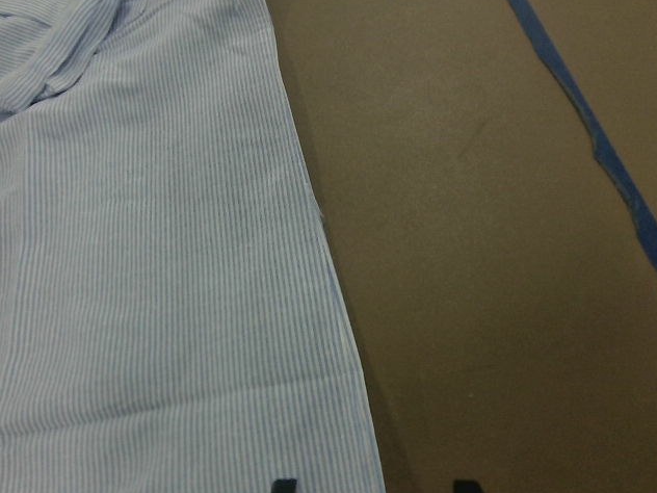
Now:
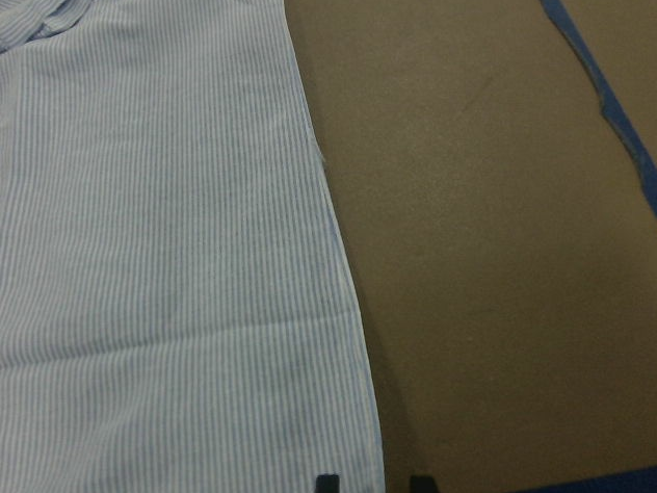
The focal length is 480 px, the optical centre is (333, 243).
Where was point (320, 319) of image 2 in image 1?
[324, 379]
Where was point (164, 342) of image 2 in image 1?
[175, 406]
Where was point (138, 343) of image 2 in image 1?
[151, 407]
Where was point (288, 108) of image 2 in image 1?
[285, 162]
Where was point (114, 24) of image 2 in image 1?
[114, 82]
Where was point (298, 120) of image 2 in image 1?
[296, 174]
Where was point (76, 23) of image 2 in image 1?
[77, 81]
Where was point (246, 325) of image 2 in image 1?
[253, 387]
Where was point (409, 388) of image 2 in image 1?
[412, 447]
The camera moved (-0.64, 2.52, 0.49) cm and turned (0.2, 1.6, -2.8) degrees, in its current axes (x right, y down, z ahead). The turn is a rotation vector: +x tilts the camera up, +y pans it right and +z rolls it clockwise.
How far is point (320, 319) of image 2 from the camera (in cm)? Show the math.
Same point in image 1: (324, 379)
Lens distortion: small
Without the rotation = (324, 379) rotated by (-0.2, -1.6, 2.8) degrees = (304, 380)
Shift in y = 380 − 319 = 61 px
Pixels from centre = 380 − 243 = 137 px
Depth = (focal length × move down − pixels from centre × move ahead) / shift = (480 × 2.52 − 137 × 0.49) / 61 = (1209.6 − 67.13) / 61 = 1142.47 / 61 = 18.7 cm
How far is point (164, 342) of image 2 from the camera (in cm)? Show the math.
Same point in image 1: (175, 406)
Lens distortion: small
Without the rotation = (175, 406) rotated by (-0.2, -1.6, 2.8) degrees = (152, 401)
Shift in y = 401 − 342 = 59 px
Pixels from centre = 401 − 243 = 158 px
Depth = (focal length × move down − pixels from centre × move ahead) / shift = (480 × 2.52 − 158 × 0.49) / 59 = (1209.6 − 77.42) / 59 = 1132.18 / 59 = 19.2 cm
